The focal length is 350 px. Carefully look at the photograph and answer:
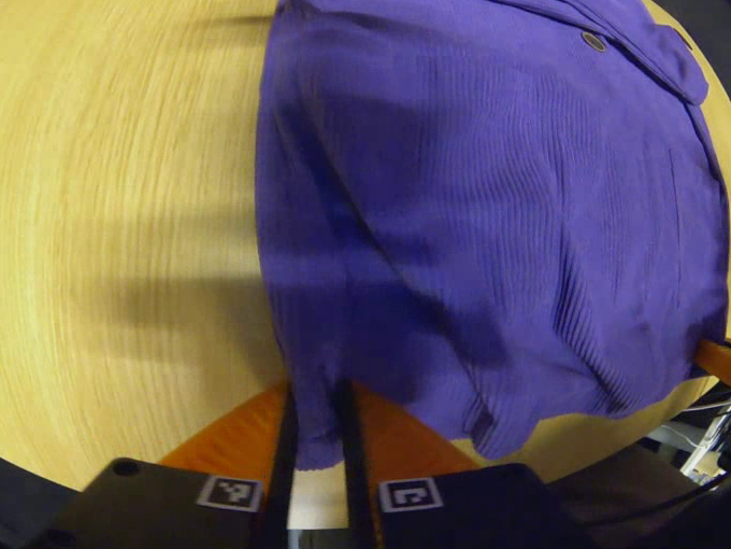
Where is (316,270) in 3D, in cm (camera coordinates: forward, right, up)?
(13.5, -1.9, 0.2)

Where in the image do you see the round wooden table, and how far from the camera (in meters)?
[82, 181], 0.117 meters

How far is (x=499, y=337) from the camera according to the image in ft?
0.475

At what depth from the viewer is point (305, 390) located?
0.129m

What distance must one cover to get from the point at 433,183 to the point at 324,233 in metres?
0.051

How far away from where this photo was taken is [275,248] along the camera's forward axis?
5.22 inches

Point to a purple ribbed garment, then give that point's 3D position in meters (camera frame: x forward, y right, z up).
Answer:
(488, 181), at (0.141, 0.056, 0.045)

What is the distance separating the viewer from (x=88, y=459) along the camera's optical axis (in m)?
0.127

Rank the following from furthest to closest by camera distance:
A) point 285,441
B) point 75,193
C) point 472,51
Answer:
point 472,51, point 75,193, point 285,441

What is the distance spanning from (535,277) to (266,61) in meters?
0.170

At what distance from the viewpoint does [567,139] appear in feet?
0.498

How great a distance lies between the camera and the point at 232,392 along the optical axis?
141 millimetres

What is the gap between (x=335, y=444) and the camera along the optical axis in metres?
0.131

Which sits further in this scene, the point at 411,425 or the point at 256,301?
the point at 256,301

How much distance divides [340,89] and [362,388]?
0.464 ft

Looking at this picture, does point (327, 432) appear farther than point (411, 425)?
Yes

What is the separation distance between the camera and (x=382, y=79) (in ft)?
0.433

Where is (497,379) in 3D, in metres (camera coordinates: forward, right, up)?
(0.146, 0.062, -0.055)

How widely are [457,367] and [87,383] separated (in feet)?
0.600
